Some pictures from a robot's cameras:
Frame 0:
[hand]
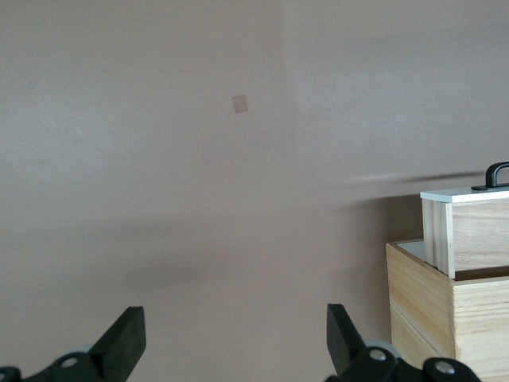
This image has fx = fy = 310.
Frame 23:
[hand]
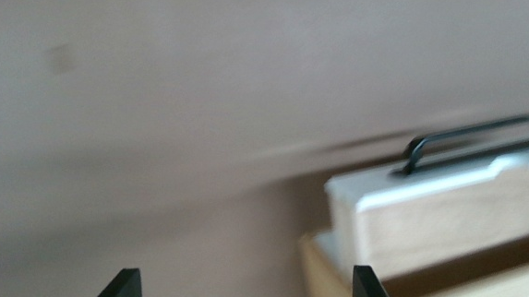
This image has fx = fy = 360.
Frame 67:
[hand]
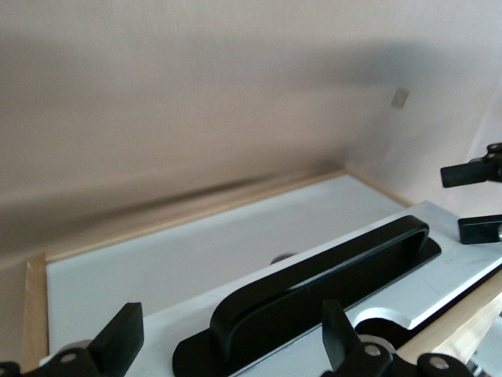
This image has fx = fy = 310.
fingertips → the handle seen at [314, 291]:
0.059 meters
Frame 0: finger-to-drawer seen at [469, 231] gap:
0.423 meters
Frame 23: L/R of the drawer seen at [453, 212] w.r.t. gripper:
Right
